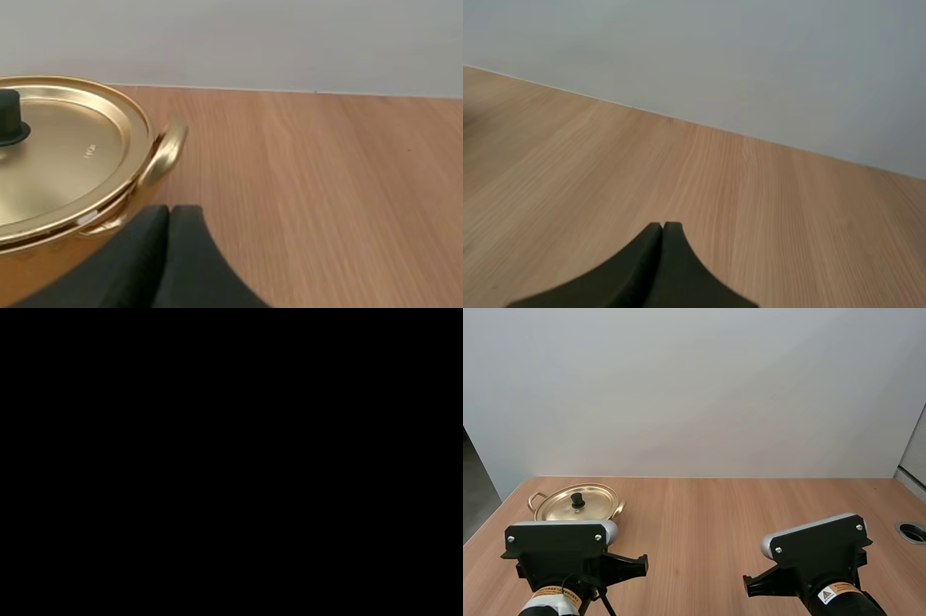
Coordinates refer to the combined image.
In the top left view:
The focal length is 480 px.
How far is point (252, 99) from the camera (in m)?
0.492
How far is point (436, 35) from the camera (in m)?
0.481
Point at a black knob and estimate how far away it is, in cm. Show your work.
Location: (0, 118)
Edges: (0, 90), (6, 146)
Size in pixels = √((6 − 0)² + (146 − 90)²) = 56 px
Actual size ≈ 3.2 cm
Depth = focal length × actual size ÷ size in pixels = 480 × 3.2 ÷ 56 = 27.4 cm
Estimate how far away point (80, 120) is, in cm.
29.8
